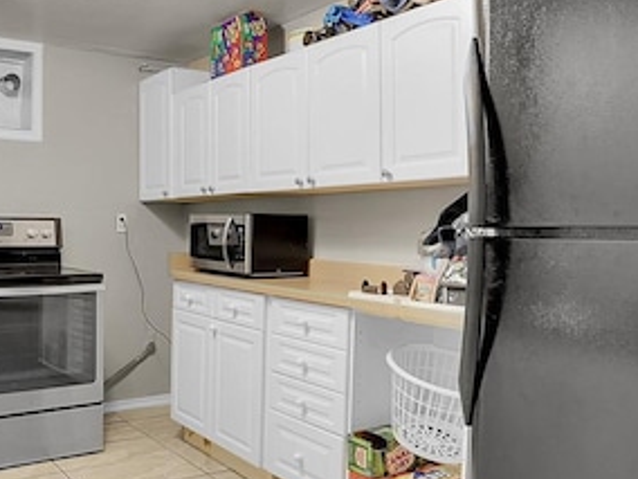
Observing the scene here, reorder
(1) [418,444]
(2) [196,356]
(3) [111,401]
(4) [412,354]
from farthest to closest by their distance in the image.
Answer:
(3) [111,401], (2) [196,356], (4) [412,354], (1) [418,444]

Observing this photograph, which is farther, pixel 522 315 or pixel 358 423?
pixel 358 423

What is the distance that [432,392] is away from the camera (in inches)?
91.3

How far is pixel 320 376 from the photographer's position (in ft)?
8.74

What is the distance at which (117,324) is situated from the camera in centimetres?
398

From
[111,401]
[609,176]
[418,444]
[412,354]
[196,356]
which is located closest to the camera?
[609,176]

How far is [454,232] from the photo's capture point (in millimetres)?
2258

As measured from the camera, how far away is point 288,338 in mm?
2800

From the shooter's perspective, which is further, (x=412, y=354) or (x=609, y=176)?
(x=412, y=354)

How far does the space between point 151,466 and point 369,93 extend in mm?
2023

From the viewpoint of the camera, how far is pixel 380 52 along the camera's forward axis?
8.55 feet

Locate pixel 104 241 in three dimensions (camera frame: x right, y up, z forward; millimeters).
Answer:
(-1353, -13, 3940)

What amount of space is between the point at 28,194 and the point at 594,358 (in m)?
3.29

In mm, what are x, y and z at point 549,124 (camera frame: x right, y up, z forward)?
(361, 188, 1199)

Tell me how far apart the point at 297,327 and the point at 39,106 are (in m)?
2.13

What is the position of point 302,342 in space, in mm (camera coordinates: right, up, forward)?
(-85, -426, 2735)

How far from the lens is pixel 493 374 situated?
50.7 inches

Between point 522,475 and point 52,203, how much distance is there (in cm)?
321

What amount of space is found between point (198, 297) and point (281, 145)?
35.5 inches

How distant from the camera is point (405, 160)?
2.54 metres

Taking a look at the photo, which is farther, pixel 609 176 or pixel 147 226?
pixel 147 226

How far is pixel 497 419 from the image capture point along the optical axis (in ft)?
4.18

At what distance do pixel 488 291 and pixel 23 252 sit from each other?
9.73ft
